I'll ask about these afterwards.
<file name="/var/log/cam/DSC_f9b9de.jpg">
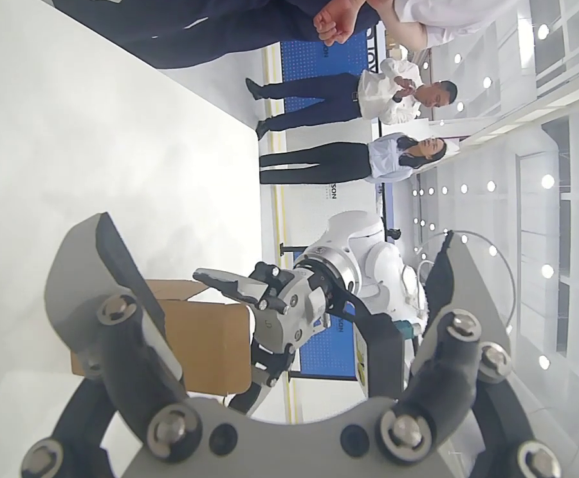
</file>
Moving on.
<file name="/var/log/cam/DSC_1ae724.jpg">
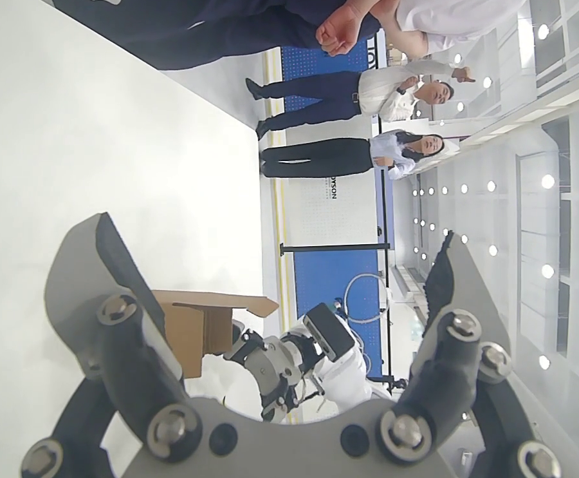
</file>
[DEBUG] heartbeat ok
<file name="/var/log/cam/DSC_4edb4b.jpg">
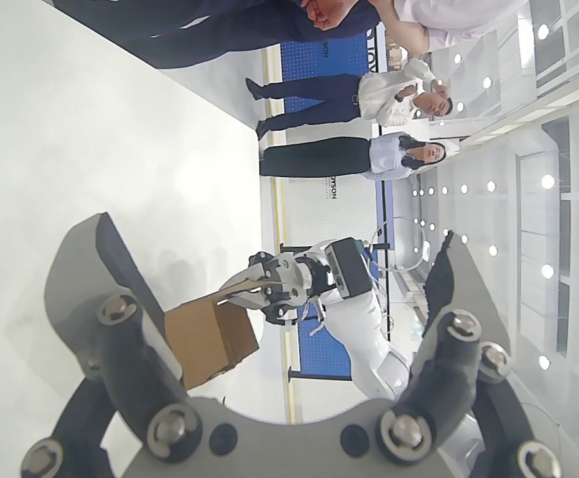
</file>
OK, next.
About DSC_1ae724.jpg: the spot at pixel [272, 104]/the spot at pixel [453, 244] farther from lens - The spot at pixel [272, 104]
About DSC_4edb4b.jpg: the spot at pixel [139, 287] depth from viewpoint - 9.0 cm
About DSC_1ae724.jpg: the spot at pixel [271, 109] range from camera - 315.6 cm
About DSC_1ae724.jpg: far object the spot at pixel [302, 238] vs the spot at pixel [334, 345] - The spot at pixel [302, 238]
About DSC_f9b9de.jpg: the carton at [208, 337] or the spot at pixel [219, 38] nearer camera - The carton at [208, 337]
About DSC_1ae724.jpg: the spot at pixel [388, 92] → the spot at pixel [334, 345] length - 207.8 cm
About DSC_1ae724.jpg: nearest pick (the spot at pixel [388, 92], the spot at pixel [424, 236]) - The spot at pixel [388, 92]
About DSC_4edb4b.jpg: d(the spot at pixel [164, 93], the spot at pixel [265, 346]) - 264.7 cm
